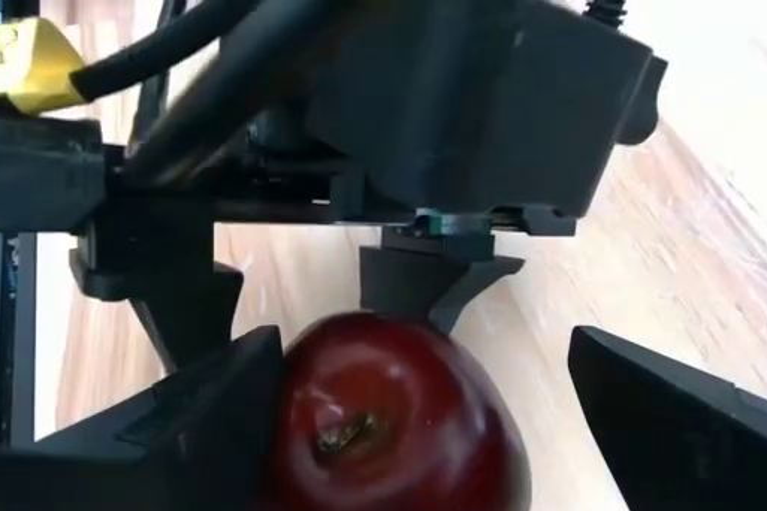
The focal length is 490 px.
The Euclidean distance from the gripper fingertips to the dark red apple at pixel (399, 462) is 3 centimeters.
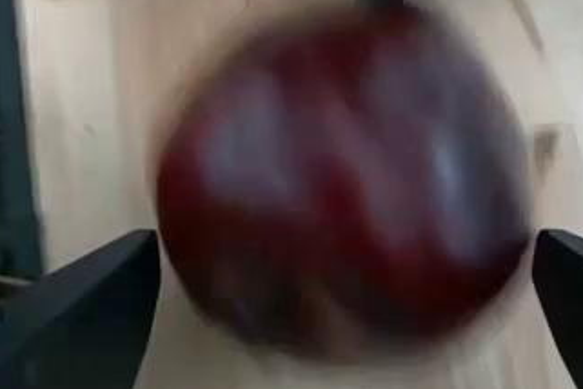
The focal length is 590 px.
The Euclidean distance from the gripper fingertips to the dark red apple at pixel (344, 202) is 3 centimeters.
